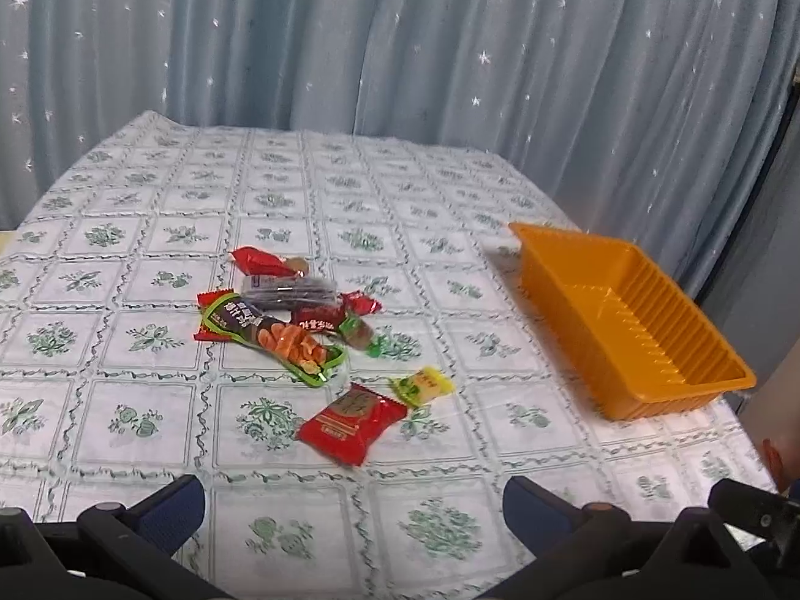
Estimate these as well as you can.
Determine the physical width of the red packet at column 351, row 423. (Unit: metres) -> Probably around 0.038 metres.
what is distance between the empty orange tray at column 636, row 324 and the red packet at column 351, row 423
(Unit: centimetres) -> Approximately 42.1 centimetres.
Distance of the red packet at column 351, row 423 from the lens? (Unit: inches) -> 11.5 inches.
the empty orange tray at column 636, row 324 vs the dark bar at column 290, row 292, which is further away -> The empty orange tray, it's more distant.
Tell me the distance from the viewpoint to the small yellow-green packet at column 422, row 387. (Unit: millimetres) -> It's roughly 353 millimetres from the lens.
